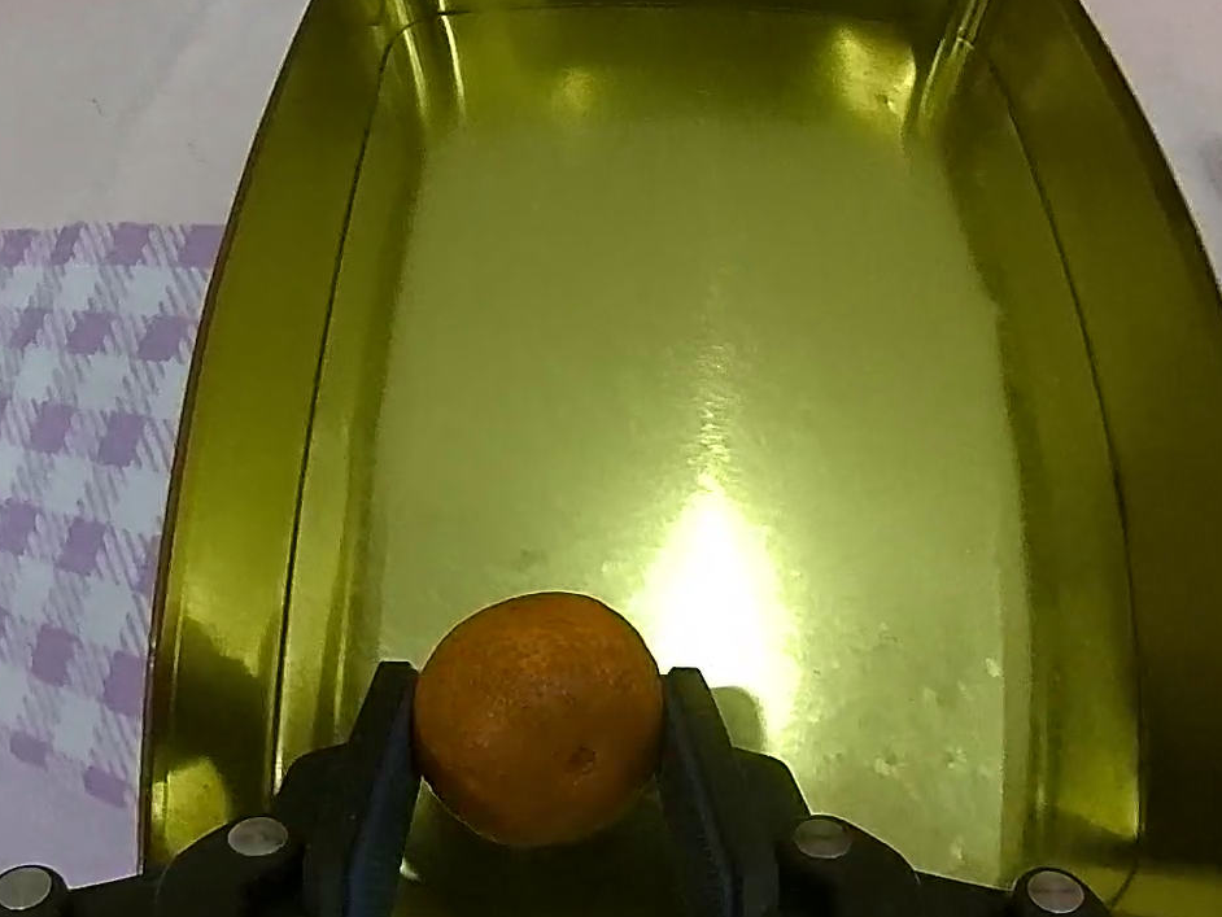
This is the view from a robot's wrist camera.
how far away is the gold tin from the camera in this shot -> 111 mm from the camera.
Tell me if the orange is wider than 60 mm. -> no
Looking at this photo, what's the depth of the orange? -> Maybe 100 mm.
